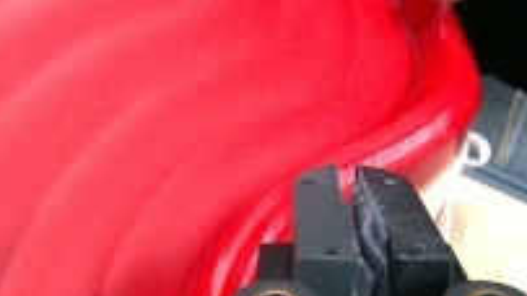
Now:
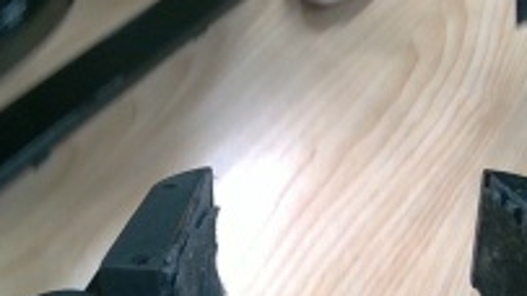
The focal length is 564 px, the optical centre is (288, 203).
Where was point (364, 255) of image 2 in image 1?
out of view
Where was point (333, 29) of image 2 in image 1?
out of view
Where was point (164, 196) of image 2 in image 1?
on the gripper
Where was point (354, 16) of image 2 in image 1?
out of view
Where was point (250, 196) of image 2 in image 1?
out of view
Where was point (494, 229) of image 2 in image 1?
on the gripper
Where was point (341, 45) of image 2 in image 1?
out of view
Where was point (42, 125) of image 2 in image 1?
out of view
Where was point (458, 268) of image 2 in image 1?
out of view
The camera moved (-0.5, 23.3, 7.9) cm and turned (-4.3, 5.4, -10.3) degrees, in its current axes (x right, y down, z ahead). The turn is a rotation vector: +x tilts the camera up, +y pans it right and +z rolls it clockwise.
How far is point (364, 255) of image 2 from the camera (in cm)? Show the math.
In image 1: out of view, so can't triangulate
Estimated depth ≈ 29.7 cm
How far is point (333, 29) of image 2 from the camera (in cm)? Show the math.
In image 1: out of view, so can't triangulate
Estimated depth ≈ 38.4 cm
